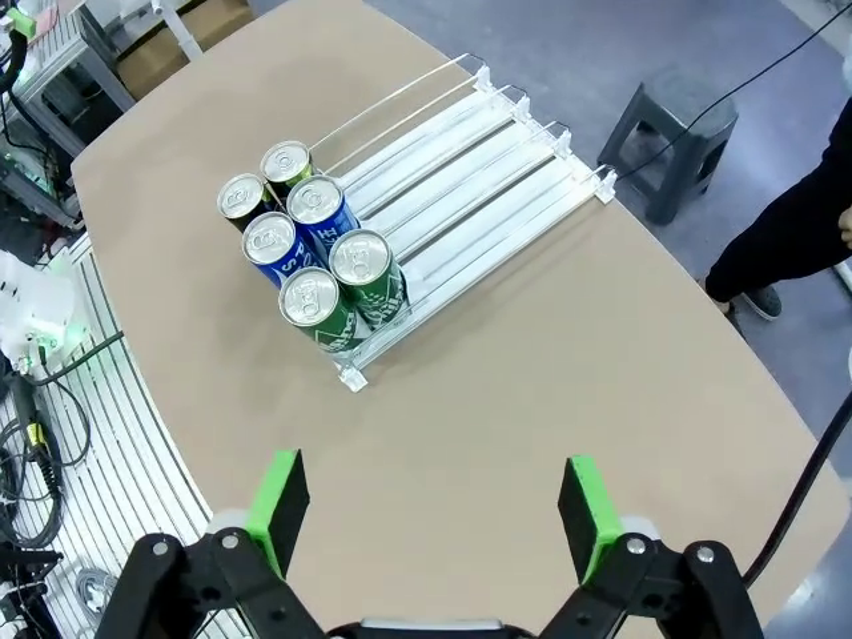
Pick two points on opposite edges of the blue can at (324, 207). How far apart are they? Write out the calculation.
Physical size ≈ 4.8 cm
Edges: (301, 228), (342, 193)
Apparent size = √((342 − 301)² + (228 − 193)²) = 54 px
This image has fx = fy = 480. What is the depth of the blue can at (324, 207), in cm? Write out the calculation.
Distance from the camera = focal length × physical size / apparent size = 480 × 4.8 / 54 = 42.7 cm
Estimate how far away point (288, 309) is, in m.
0.39
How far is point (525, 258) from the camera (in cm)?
51.9
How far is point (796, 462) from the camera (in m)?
0.42
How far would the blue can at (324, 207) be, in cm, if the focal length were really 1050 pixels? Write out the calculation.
Distance from the camera = focal length × physical size / apparent size = 1050 × 4.8 / 54 = 93.3 cm
